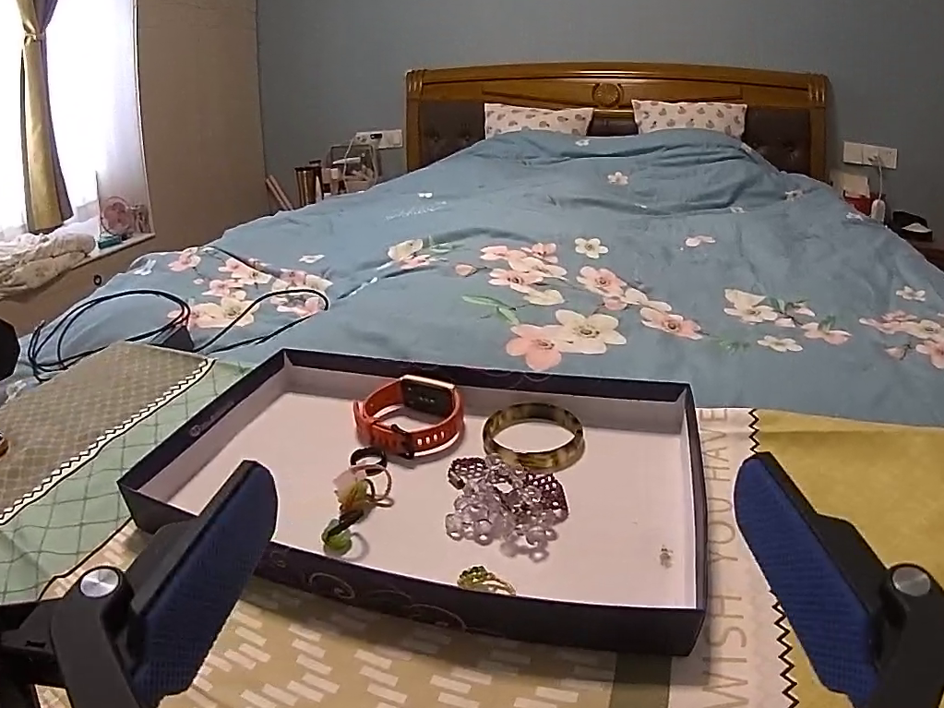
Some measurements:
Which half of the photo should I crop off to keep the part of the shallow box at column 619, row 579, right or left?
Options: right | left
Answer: left
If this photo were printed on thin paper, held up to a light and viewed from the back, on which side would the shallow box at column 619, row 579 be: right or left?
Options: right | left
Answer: left
